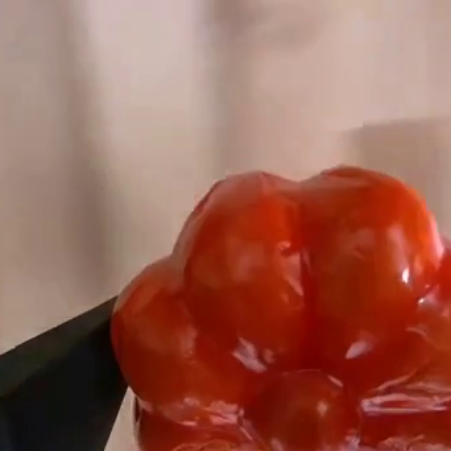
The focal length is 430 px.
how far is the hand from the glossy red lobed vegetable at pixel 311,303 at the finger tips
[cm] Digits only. 4.2
